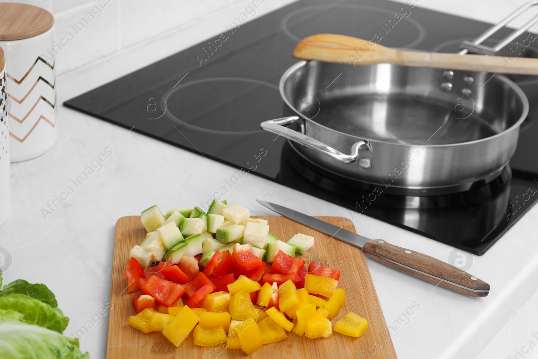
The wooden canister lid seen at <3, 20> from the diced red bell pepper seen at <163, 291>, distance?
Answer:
33.0 cm
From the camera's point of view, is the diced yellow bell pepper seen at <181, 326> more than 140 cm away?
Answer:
no
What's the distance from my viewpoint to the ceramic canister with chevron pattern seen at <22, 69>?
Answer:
92.6 cm
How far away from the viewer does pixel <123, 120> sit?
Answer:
107.7 cm
